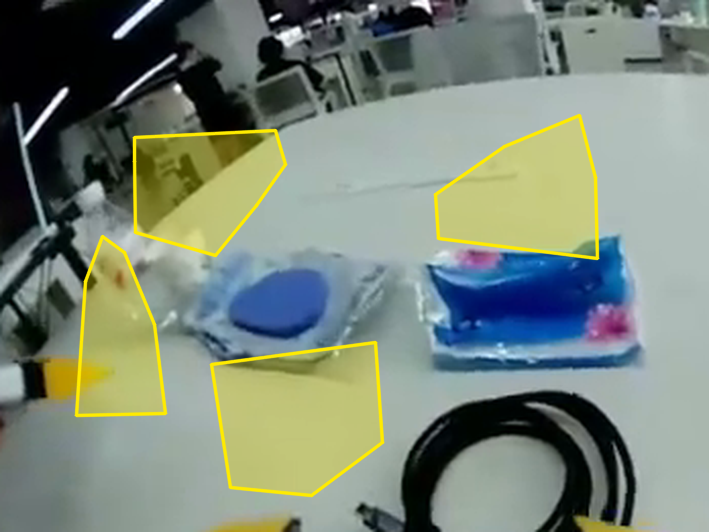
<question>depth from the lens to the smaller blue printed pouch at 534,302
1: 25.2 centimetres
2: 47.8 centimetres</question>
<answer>1</answer>
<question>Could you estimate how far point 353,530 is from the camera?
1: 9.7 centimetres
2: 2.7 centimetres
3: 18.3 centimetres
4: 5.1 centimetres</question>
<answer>3</answer>
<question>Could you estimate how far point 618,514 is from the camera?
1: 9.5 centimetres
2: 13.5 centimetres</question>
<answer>2</answer>
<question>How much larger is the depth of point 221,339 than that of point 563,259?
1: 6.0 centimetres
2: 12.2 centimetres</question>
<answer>2</answer>
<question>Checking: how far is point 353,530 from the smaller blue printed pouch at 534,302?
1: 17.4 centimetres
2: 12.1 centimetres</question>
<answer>1</answer>
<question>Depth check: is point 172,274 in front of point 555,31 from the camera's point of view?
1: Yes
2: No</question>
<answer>1</answer>
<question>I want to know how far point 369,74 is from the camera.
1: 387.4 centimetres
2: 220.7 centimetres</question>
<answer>1</answer>
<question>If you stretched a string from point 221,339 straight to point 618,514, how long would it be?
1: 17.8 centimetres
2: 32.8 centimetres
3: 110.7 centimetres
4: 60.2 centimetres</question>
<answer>2</answer>
